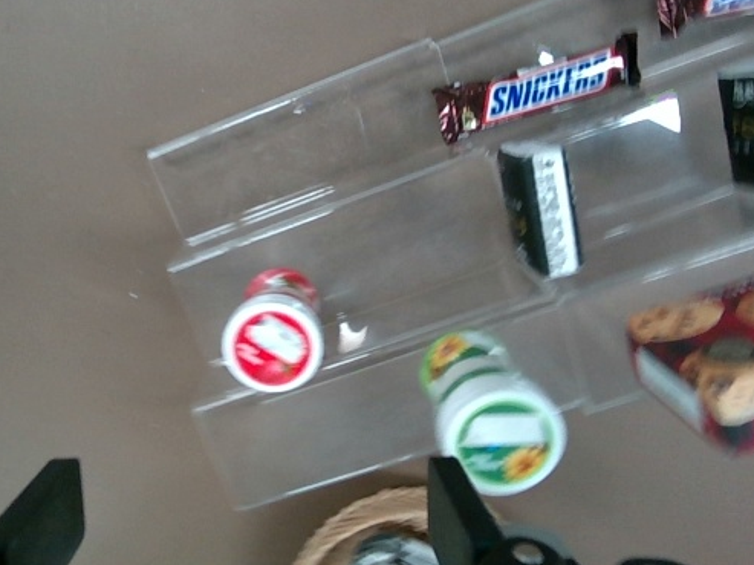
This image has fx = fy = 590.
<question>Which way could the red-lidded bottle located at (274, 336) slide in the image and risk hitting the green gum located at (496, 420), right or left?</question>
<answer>right</answer>
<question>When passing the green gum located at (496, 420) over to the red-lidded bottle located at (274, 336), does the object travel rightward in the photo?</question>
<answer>no</answer>
